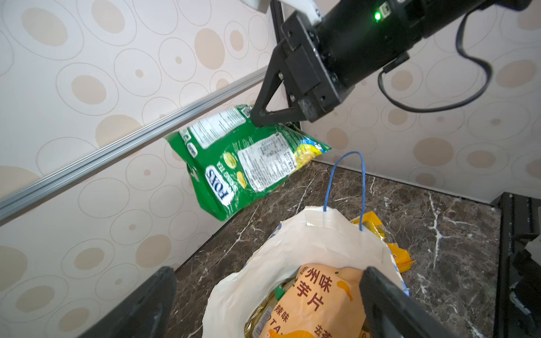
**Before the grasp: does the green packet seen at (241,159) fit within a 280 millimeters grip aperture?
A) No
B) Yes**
B

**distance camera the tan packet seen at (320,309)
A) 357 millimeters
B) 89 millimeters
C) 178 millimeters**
A

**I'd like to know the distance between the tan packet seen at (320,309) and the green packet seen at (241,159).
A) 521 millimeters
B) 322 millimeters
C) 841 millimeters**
B

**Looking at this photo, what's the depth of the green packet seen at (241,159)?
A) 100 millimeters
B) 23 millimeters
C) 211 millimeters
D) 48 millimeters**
C

